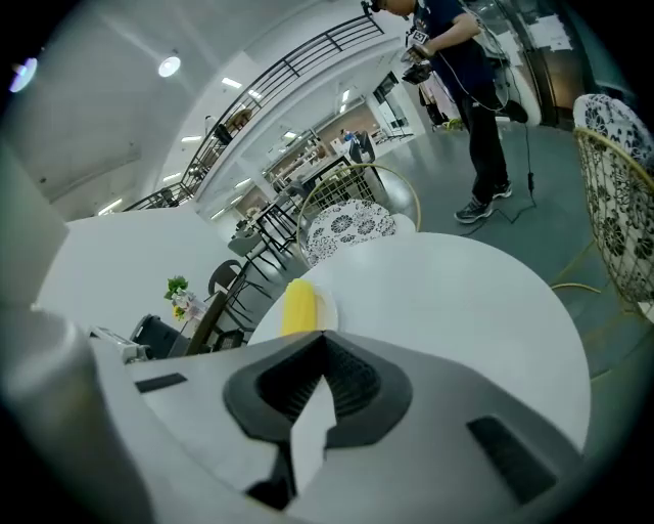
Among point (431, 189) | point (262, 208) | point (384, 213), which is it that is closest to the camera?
point (384, 213)

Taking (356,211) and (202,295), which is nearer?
(356,211)

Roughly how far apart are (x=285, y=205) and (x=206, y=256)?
79.53 inches

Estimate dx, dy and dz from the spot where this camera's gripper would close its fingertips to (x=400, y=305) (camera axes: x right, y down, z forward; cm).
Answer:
(10.3, 0.8, 7.6)

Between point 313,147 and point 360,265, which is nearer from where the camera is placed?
point 360,265

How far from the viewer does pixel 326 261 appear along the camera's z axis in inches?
13.60

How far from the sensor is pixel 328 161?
1684mm

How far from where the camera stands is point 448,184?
1.466 meters

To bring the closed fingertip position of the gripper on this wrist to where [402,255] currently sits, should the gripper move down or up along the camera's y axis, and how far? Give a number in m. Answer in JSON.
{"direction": "up", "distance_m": 0.057}

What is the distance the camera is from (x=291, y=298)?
0.235m

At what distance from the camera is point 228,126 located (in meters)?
3.191

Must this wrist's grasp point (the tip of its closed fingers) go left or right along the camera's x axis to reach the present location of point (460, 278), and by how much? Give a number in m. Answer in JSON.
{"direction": "right", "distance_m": 0.168}

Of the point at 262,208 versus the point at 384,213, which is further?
the point at 262,208

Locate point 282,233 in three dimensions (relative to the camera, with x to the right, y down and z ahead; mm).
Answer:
(-881, -495, 3069)

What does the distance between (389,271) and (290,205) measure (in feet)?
11.616

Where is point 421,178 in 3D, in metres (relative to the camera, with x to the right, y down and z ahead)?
(1.374, -1.139, 1.862)

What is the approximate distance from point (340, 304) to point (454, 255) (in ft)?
0.600

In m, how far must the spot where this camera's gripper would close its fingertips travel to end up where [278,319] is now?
0.236

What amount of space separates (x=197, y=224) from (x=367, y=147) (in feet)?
11.921

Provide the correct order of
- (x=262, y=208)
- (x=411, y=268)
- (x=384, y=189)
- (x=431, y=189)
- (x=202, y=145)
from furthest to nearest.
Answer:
(x=202, y=145) > (x=262, y=208) > (x=384, y=189) > (x=431, y=189) > (x=411, y=268)

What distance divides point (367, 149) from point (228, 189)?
4.588m

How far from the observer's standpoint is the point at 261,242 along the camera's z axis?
6.614 feet

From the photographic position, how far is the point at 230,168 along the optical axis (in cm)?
384.0

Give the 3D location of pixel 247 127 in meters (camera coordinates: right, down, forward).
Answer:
(-2.072, -3.480, 3.119)

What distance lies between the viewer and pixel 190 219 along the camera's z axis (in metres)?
2.694

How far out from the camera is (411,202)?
1.670 metres

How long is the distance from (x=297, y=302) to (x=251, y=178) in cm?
492.4
